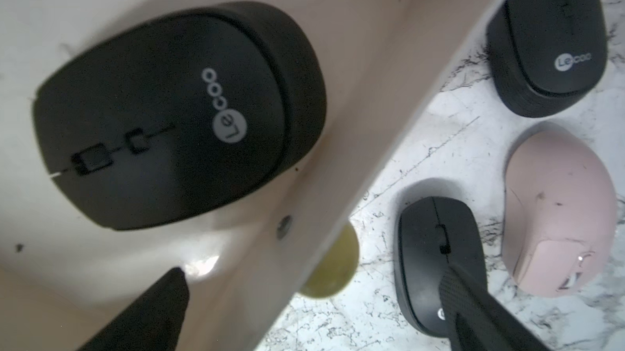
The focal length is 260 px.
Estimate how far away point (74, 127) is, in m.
0.11
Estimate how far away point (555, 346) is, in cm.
21.1
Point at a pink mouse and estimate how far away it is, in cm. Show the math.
Position in the image: (559, 230)
Endpoints: (556, 296), (563, 131)
Span in pixels = sqrt((563 - 556)^2 + (296 - 131)^2) = 165 px
Real span: about 10.4 cm
Depth = focal length * real span / span in pixels = 260 * 10.4 / 165 = 16.4 cm
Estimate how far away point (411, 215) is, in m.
0.18
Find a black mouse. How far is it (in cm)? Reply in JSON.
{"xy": [546, 31], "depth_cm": 15.4}
